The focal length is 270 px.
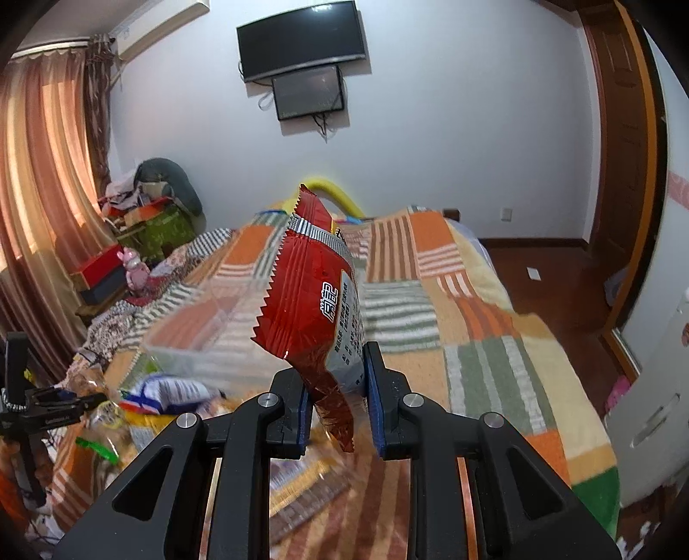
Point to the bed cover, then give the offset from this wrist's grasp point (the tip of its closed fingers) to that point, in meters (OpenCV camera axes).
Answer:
[473, 344], offset (0.150, 0.028, 0.133)

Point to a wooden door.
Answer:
(624, 150)

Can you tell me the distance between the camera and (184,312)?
0.461 m

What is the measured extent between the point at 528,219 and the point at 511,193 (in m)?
0.259

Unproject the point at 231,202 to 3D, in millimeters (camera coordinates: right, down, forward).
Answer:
(-737, -581, 1687)

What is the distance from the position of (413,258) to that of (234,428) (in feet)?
1.958

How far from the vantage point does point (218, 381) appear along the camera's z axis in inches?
10.83

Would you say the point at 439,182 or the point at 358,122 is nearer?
the point at 358,122

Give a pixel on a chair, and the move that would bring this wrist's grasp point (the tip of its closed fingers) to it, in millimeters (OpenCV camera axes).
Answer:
(166, 233), offset (-1118, -382, 1339)

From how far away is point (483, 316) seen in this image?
29.2cm

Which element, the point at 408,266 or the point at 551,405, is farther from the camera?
the point at 408,266

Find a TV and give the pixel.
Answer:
[301, 38]

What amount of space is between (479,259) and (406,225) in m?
0.246

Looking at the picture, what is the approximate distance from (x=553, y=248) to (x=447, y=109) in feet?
4.262

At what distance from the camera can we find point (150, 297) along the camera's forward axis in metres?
0.907

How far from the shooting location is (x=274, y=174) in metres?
1.562

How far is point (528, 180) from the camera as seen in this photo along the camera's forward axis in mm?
1347

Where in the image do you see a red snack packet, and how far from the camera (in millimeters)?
(310, 284), 79 millimeters

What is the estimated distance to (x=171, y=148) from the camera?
1.470 meters

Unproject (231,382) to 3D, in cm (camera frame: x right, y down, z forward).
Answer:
(-11.8, 10.9, 27.0)

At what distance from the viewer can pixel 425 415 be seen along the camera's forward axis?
0.066 meters

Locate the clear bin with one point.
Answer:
[206, 327]
